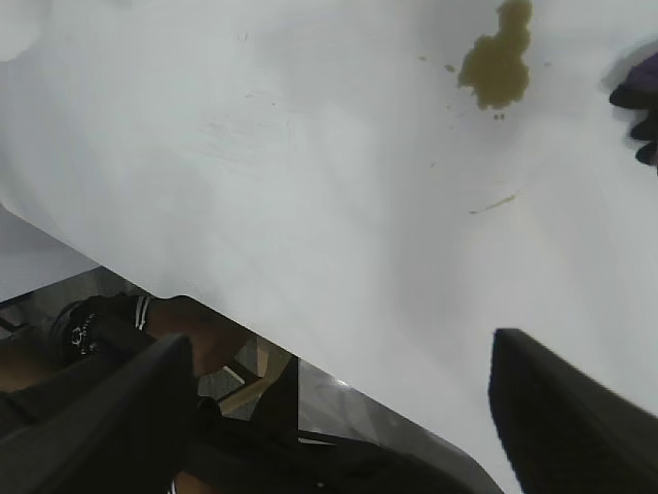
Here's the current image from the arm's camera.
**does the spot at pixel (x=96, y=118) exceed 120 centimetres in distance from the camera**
No.

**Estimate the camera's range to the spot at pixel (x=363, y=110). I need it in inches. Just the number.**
13.3

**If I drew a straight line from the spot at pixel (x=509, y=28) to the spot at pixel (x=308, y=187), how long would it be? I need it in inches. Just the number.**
6.6

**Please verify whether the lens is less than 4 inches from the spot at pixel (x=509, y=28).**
No.

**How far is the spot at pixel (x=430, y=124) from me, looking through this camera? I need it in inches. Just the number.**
12.3

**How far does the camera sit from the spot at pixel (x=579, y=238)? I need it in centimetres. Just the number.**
28.0

